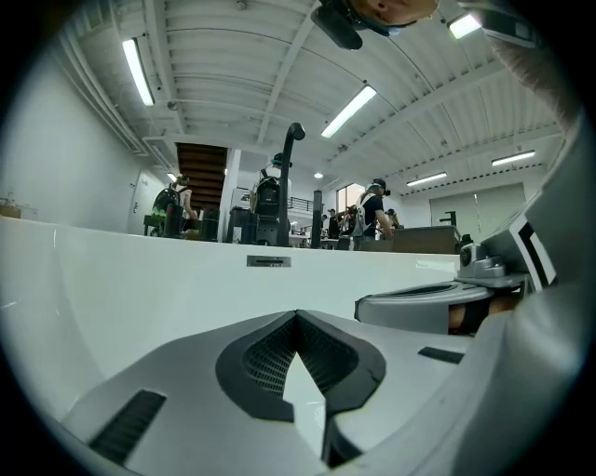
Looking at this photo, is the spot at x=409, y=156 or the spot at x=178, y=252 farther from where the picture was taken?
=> The spot at x=409, y=156.
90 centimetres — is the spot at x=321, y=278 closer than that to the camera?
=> Yes.
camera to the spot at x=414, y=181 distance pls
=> Around 305.1 centimetres.
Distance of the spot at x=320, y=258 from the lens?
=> Around 37.6 centimetres.
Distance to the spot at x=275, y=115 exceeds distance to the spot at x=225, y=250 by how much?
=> Around 152.6 centimetres.
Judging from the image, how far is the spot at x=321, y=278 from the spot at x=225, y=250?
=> Around 25.1 centimetres.
